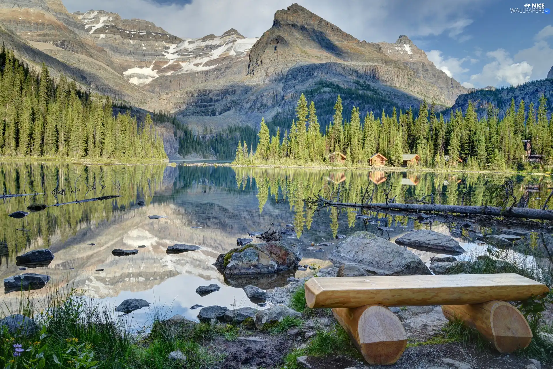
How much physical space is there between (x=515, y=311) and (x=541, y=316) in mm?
506

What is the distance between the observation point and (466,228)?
14.8 m

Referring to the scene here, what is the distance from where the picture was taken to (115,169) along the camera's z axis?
55344 millimetres

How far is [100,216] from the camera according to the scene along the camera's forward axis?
16047 millimetres

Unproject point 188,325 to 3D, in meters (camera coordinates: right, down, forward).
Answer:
(-1.45, 2.33, 5.45)

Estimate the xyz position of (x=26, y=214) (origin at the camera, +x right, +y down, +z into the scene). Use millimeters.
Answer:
(-11544, 1377, 15297)

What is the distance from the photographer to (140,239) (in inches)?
488

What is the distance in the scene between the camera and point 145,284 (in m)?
8.02

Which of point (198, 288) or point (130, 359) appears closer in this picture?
point (130, 359)

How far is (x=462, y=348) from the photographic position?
4270 mm

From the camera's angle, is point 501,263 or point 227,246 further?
point 227,246

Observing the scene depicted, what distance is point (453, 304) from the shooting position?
13.9ft

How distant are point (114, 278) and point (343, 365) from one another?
660cm

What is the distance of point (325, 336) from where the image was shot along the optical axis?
4309 millimetres

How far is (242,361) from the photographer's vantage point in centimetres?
427

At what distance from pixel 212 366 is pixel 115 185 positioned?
2907 centimetres

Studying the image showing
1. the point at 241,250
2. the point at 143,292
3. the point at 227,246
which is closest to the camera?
the point at 143,292

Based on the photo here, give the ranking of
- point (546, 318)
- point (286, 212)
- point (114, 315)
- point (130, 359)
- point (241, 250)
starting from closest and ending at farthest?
point (130, 359) < point (546, 318) < point (114, 315) < point (241, 250) < point (286, 212)

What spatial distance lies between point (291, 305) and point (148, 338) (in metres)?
2.60

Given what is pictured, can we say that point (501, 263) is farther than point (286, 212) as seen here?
No

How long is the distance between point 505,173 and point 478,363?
76792mm

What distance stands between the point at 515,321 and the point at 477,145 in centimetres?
8224

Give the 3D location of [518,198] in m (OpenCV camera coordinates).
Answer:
(16.71, 0.98, 22.83)
